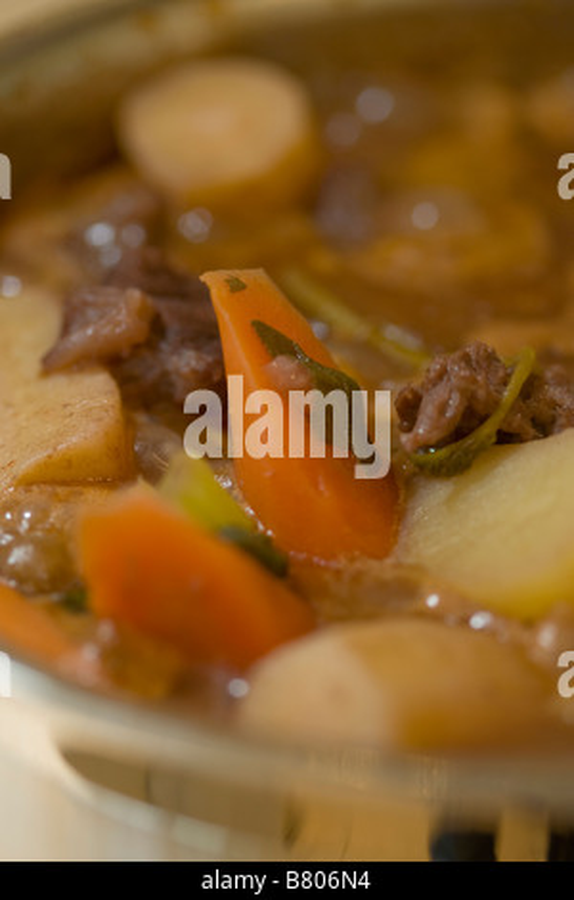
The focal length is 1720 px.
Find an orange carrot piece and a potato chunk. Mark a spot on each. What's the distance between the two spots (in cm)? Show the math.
Orange carrot piece: at (295, 481), depth ≈ 26.9 cm
Potato chunk: at (397, 688), depth ≈ 23.1 cm
Offset in the image plane ≈ 3.0 cm
Depth offset = 26.9 − 23.1 = 3.8 cm
Straight-line distance = √(offset in the image plane² + depth offset²) = √(3.0² + 3.8²) = 4.8 cm
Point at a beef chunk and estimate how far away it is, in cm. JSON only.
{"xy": [159, 336], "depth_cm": 30.3}
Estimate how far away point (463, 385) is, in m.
0.268
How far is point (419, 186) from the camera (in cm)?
38.3
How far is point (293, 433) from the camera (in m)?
0.270
